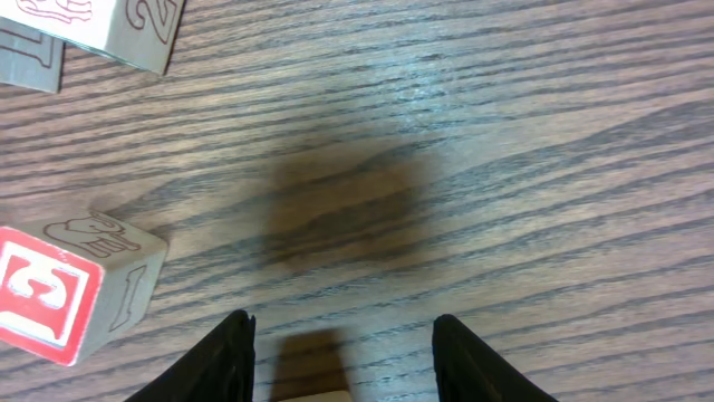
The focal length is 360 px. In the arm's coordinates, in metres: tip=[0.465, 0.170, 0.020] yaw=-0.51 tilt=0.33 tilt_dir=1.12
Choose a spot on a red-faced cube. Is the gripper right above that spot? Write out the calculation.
Red-faced cube: pixel (80, 261)
Where the gripper would land: (355, 297)
Offset right in the image ~ -0.069 m
Offset up in the image ~ 0.019 m
Image right, in the arm's axes = (cos(yaw), sin(yaw)) = (cos(-0.51), sin(-0.51)) = (0.873, -0.488)
Image up, in the arm's axes = (-sin(yaw), cos(yaw)) = (0.488, 0.873)
Move = offset right * image right + offset up * image up = -0.069 * (0.873, -0.488) + 0.019 * (0.488, 0.873) = (-0.051, 0.050) m
Goal = tip + move = (0.465, 0.170) + (-0.051, 0.050) = (0.414, 0.220) m
Distance to move = sqrt((-0.051)**2 + 0.050**2) = 0.071 m
Lined up (within 0.02 m)? 0.071 >= 0.02, so no
